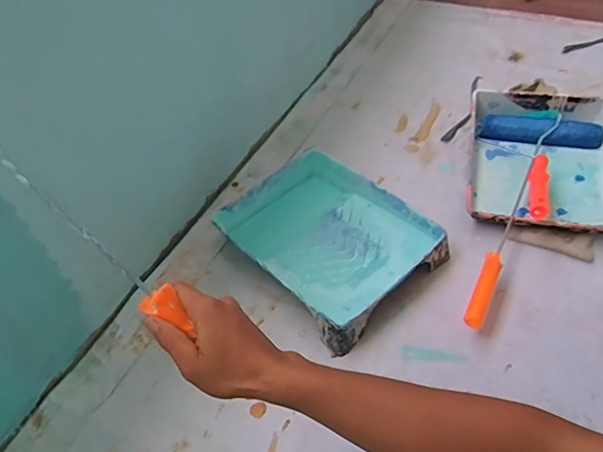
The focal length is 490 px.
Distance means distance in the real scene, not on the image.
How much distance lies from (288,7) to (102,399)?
2.739ft

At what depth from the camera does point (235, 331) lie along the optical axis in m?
0.426

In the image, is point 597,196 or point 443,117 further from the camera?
point 443,117

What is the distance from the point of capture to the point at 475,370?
0.697 meters

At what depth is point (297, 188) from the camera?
963 millimetres

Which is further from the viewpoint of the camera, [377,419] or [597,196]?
[597,196]

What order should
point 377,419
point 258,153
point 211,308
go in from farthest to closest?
point 258,153 → point 211,308 → point 377,419

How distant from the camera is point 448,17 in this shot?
130.3 centimetres

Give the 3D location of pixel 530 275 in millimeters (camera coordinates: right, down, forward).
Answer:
(385, 84, 815)

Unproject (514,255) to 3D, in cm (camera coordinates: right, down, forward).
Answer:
(36.7, 5.0, 83.6)

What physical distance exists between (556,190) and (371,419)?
68.6 cm

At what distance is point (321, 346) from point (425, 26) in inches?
37.48

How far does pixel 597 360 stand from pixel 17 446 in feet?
2.786

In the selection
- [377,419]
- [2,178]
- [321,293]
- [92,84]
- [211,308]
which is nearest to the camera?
[377,419]

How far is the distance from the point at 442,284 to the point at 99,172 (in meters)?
0.586

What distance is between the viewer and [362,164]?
1042mm

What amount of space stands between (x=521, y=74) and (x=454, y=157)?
1.126ft

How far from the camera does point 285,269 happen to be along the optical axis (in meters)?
0.836

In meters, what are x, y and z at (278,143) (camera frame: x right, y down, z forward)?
(-0.051, -0.184, 1.086)

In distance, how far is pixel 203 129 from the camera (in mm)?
916

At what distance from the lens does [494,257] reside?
2.603 ft

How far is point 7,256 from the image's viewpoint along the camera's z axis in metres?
0.650

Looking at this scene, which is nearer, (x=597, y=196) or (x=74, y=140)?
(x=74, y=140)
